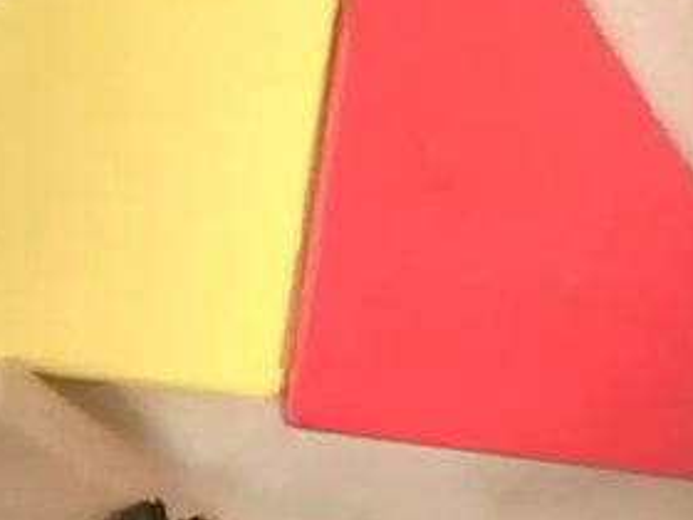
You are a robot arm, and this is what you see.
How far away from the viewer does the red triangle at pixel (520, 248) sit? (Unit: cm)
12.3 centimetres.
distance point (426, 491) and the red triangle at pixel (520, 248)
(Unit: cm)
3.0 centimetres.
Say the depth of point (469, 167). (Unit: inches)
4.8 inches.
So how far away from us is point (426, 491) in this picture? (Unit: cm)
13.0 centimetres.
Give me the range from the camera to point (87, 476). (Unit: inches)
4.7 inches.
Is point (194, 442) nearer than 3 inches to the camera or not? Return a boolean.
False
